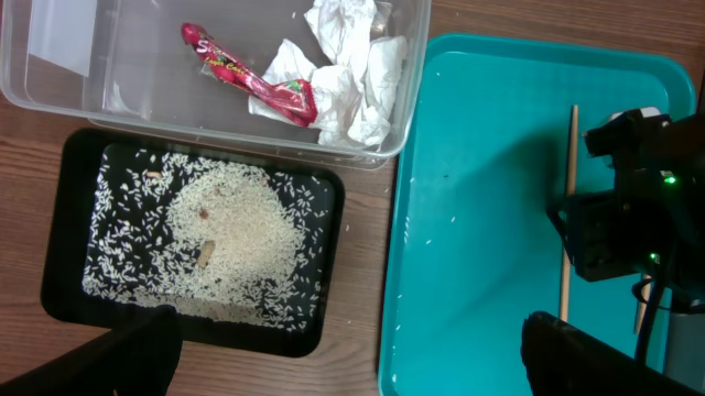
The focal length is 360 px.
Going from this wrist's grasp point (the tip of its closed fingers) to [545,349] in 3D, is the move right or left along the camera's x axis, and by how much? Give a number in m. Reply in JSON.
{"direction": "right", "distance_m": 0.047}

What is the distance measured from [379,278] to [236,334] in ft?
0.53

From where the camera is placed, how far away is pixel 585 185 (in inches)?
15.22

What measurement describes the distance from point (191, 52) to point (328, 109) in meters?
0.17

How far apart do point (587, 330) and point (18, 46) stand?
0.59m

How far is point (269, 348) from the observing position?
37.9cm

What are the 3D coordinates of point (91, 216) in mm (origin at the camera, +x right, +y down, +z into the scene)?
(-275, 18, 373)

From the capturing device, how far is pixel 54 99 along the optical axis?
310 millimetres

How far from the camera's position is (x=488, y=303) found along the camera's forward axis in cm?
38.6

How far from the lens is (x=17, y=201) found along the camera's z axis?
37.3 cm

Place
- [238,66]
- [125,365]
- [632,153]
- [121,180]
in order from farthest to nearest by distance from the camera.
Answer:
1. [121,180]
2. [238,66]
3. [632,153]
4. [125,365]

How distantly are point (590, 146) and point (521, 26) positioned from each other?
0.17 m

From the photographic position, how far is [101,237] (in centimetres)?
37.3

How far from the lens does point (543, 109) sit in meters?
0.38

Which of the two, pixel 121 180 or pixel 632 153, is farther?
pixel 121 180

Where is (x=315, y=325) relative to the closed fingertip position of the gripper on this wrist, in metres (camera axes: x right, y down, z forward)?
(-0.040, 0.100, 0.285)

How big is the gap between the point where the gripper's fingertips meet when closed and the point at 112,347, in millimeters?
53

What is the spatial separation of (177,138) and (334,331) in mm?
263

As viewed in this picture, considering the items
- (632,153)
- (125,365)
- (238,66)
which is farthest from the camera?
(238,66)

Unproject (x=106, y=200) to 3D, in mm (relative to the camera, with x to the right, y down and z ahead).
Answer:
(-260, 2, 373)

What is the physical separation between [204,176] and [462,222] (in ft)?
0.91

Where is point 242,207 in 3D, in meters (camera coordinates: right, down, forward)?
(-0.116, 0.009, 0.376)

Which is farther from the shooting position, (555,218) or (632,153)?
(555,218)

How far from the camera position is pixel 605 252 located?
28.2 cm

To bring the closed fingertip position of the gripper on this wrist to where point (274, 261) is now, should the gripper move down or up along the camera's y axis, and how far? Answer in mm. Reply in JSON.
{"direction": "down", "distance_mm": 32}

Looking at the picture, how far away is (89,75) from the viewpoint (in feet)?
1.14

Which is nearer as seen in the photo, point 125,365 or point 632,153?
point 125,365
